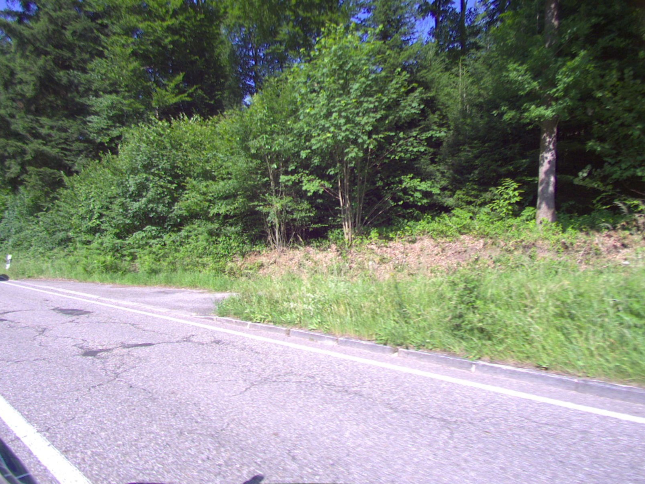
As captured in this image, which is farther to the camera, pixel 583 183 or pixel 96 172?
pixel 96 172

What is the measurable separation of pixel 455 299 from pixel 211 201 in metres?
13.9

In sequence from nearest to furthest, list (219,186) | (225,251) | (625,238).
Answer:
(625,238), (225,251), (219,186)

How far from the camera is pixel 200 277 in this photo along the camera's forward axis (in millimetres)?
13945

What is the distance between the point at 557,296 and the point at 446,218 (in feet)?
35.4

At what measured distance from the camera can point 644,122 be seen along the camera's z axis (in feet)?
35.5

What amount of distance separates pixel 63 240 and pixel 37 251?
4.69 m

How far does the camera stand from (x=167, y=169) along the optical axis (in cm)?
1798

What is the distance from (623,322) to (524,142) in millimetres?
11861

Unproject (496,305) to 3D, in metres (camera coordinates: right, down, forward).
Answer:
(2.07, 0.74, 4.88)

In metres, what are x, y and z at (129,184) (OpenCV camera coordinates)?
(-8.69, -2.52, 17.82)

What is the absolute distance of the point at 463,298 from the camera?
555 cm

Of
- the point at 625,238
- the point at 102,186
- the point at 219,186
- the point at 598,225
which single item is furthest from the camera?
the point at 102,186

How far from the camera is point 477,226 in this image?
13.3 meters

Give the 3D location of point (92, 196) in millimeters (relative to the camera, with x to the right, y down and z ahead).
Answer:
(-11268, -2157, 19335)

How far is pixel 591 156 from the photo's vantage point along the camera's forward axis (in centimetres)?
1416

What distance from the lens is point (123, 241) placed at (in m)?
20.2

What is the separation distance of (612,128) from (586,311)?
9925mm

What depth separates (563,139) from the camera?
1310cm

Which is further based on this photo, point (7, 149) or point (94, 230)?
point (7, 149)

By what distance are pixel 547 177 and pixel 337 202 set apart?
7.52 metres

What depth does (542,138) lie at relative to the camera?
40.9 ft

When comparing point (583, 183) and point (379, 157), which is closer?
point (583, 183)
